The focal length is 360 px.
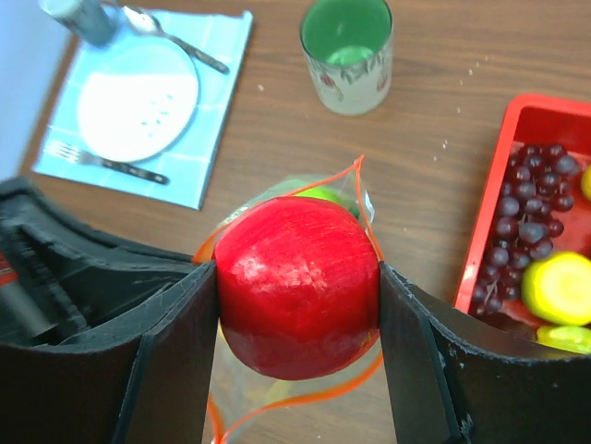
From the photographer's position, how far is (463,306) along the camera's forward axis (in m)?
0.34

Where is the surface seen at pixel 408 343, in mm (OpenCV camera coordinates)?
(30, 33, 103)

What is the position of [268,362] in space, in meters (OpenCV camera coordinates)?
(-0.013, 0.049, 0.132)

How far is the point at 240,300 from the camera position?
12.7cm

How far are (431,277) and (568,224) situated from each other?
0.16m

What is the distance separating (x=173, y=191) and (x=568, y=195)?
48.9 centimetres

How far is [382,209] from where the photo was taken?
458 mm

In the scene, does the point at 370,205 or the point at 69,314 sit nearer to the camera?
the point at 69,314

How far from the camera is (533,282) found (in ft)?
1.18

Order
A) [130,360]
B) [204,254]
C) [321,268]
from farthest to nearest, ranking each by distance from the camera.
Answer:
[204,254]
[321,268]
[130,360]

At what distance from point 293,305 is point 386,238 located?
34.5 centimetres

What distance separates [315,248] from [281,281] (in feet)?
0.06

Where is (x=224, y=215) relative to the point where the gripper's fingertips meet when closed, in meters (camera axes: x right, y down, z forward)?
(-0.107, -0.036, 0.357)

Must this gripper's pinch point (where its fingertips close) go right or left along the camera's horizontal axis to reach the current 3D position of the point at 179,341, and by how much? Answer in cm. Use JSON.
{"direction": "left", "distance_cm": 3.0}

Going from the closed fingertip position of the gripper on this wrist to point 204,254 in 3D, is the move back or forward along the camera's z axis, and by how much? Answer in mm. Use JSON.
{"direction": "forward", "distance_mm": 94}

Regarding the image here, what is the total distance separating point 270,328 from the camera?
0.411 feet

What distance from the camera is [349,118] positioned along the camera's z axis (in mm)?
490

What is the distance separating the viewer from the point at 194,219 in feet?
1.69

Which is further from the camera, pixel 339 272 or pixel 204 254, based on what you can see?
pixel 204 254

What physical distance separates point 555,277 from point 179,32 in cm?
62.0

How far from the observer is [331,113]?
498 mm

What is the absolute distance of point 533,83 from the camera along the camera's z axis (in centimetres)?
44.5

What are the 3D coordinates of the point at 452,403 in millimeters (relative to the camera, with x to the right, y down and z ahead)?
(30, 35, 73)

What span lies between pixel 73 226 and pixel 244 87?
16.15 inches

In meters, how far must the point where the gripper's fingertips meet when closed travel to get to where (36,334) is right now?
0.12

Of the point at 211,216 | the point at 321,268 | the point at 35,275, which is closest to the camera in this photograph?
the point at 321,268

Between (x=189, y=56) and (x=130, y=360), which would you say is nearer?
(x=130, y=360)
